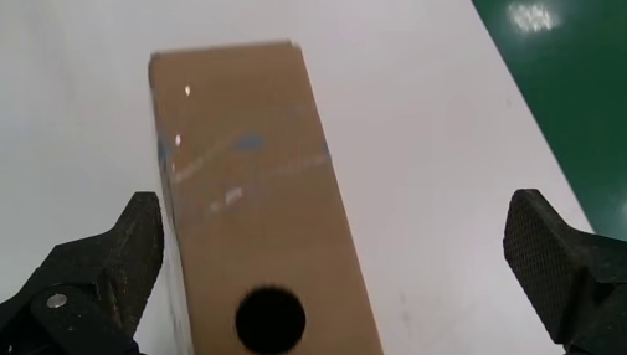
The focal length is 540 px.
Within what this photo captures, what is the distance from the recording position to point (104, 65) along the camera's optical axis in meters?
0.379

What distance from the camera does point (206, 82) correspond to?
0.174 m

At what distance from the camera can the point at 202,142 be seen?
0.546 ft

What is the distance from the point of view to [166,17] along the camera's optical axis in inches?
15.89

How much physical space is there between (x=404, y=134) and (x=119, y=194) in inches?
7.93

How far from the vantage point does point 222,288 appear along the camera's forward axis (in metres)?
0.150

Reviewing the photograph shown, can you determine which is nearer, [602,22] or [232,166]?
[232,166]

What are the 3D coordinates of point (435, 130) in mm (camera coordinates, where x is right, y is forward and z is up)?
(89, 401, 34)

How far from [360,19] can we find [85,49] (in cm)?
20.9

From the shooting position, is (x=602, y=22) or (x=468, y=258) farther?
(x=602, y=22)

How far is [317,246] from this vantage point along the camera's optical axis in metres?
0.158

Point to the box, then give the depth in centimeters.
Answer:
(251, 189), 16.3 centimeters

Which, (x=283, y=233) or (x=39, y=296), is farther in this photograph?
(x=283, y=233)

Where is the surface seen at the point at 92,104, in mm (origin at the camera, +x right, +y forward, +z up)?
(-151, 366, 50)

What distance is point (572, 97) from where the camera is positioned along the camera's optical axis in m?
1.177

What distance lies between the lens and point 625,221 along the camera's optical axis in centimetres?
108.2

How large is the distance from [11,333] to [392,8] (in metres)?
0.400
